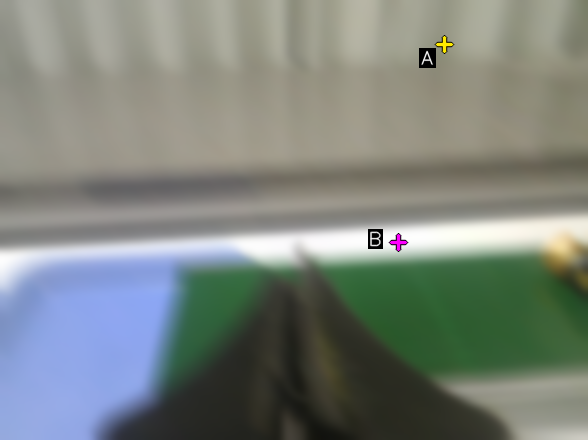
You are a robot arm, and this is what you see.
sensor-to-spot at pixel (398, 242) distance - 59.4 cm
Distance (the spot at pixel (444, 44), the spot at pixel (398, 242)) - 77.3 cm
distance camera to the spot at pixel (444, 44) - 116.6 cm
